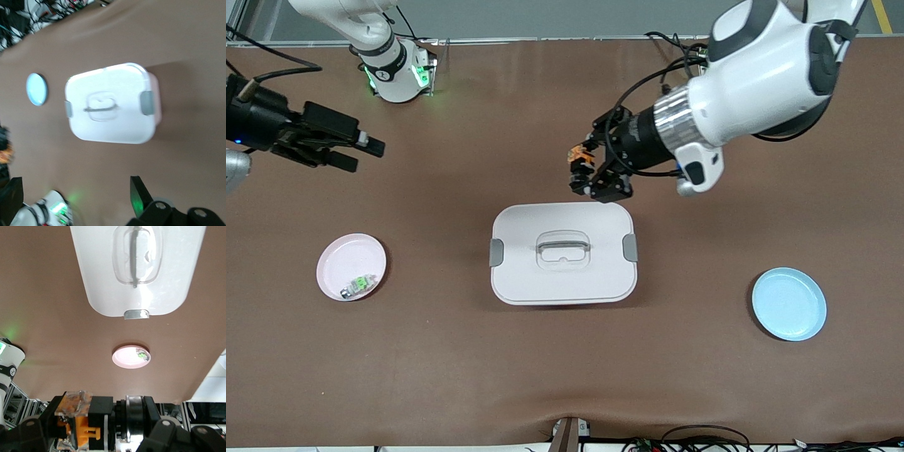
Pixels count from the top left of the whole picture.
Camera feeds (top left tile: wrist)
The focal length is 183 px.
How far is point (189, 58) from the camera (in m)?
0.546
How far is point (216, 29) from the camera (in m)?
0.494
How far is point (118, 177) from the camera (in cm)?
79.0
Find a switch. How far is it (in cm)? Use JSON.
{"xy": [36, 89], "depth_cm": 106.5}
